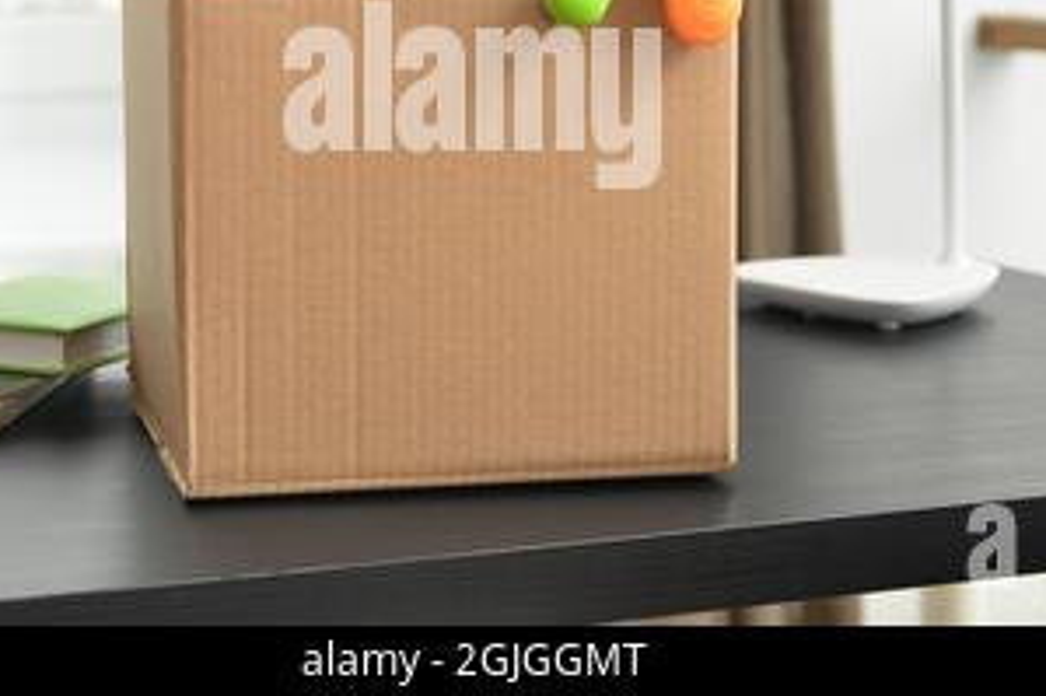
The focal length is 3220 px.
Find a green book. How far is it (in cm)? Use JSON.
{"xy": [12, 327], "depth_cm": 176.1}
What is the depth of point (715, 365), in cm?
160.6
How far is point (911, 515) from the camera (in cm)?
156.3
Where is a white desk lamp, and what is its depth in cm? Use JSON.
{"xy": [879, 278], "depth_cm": 208.8}
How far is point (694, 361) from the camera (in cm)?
160.4
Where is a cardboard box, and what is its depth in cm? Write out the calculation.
Position in the image: (421, 236)
Endpoints: (134, 187), (729, 292)
Apparent size = sqrt((729 - 134)^2 + (292 - 187)^2) = 604 px
Actual size: about 29.5 cm
Distance = focal length * actual size / apparent size = 3220 * 29.5 / 604 = 157.3 cm
